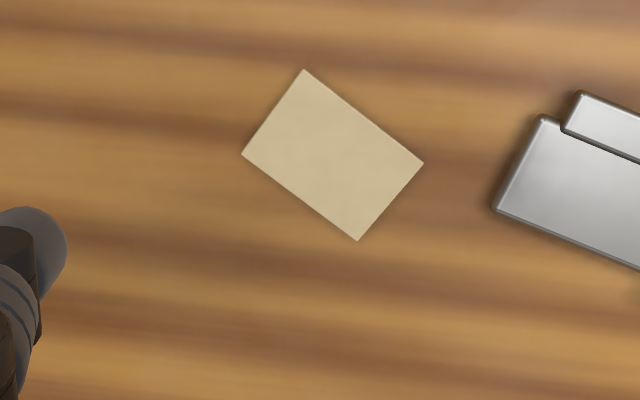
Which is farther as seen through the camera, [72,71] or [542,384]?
[542,384]

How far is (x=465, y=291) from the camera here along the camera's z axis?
0.936ft

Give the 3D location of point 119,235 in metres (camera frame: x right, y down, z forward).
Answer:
(-0.101, 0.018, 0.293)

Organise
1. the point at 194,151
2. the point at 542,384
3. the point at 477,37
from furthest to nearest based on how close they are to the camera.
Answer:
the point at 542,384
the point at 194,151
the point at 477,37

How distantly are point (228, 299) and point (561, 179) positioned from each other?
0.17 metres

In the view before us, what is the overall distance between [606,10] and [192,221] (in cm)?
20.8

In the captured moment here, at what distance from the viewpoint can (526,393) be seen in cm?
29.9

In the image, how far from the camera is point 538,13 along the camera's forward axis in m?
0.24

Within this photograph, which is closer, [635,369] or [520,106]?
[520,106]

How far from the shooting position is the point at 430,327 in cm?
29.3

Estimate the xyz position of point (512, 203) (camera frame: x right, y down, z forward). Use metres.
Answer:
(0.087, 0.002, 0.262)

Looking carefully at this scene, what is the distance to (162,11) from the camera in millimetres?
258

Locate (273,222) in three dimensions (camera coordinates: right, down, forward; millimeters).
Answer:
(-23, 11, 283)

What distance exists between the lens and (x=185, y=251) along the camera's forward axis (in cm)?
29.2

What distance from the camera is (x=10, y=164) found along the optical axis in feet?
0.94

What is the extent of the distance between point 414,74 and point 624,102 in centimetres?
9.2

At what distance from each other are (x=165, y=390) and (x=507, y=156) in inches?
8.58

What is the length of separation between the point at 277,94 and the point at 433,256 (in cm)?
10.7

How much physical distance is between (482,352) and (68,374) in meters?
0.22

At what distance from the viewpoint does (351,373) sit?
30.5cm

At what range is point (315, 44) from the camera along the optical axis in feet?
0.84

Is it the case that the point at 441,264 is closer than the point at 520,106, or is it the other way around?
the point at 520,106

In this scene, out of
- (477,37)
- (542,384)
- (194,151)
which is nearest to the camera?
(477,37)
